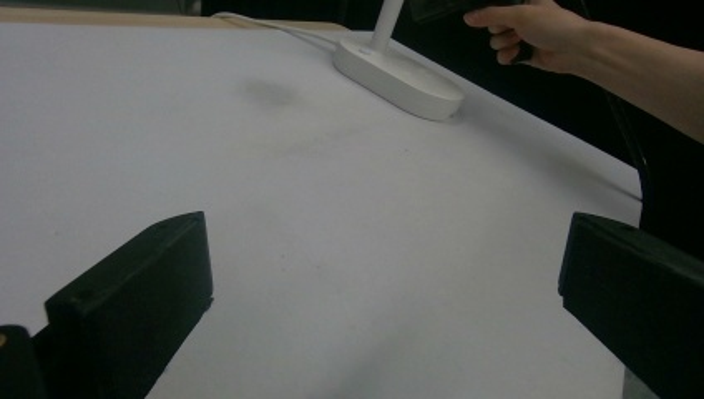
Prompt: What depth would a depth sensor at the camera report for pixel <595, 170> (cm)? Leave out the unit.
Response: 45.9

Prompt: Pixel <205, 133> nearer to the lens than pixel <394, 354>? (yes/no)
Response: No.

Prompt: Depth estimate for pixel <200, 110>, please. Give it in cm. Leave out the unit.
Response: 28.6

